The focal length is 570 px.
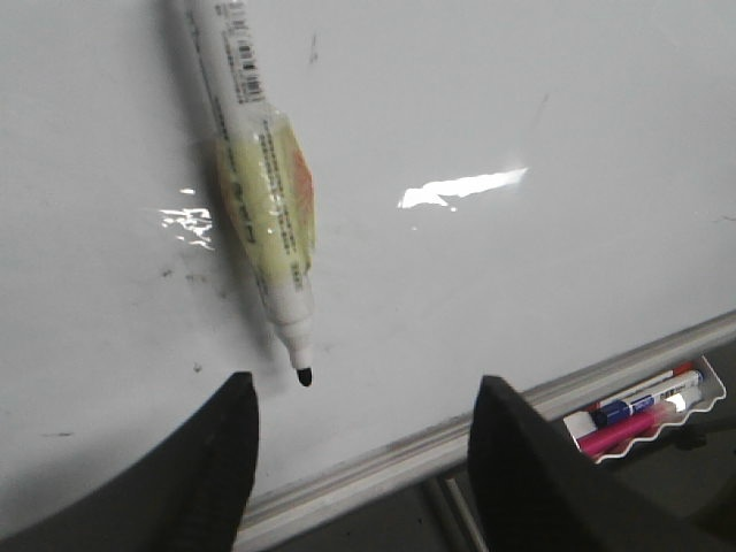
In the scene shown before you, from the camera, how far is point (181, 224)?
0.579ft

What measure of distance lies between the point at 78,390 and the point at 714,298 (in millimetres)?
344

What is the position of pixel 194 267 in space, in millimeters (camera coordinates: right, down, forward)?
(-55, 5, 180)

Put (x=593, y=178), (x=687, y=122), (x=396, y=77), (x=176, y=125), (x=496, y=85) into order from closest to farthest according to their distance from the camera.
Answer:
(x=176, y=125) → (x=396, y=77) → (x=496, y=85) → (x=593, y=178) → (x=687, y=122)

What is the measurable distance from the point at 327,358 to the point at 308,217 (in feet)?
0.18

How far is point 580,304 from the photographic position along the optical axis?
0.28 metres

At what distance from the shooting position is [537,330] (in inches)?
10.58

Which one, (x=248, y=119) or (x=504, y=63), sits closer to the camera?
(x=248, y=119)

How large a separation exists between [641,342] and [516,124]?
0.499ft

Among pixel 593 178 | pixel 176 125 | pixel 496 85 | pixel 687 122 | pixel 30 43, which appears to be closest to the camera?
pixel 30 43

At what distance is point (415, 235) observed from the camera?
22.3cm

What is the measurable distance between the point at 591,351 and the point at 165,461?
0.26 metres

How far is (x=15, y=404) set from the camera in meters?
0.16

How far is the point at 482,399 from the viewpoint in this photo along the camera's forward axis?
0.347 ft

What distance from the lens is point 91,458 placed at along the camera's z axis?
173 millimetres

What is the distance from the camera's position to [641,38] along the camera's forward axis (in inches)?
10.82

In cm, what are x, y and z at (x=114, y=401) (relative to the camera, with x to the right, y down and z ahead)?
(-7.7, 4.5, 17.4)

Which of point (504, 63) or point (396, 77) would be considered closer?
point (396, 77)

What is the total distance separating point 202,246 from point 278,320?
34 mm

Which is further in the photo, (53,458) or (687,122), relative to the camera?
(687,122)

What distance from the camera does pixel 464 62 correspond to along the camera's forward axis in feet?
0.73

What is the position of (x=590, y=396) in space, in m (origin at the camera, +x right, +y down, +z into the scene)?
(0.113, 0.073, 0.291)

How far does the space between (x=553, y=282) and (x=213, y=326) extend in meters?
0.16
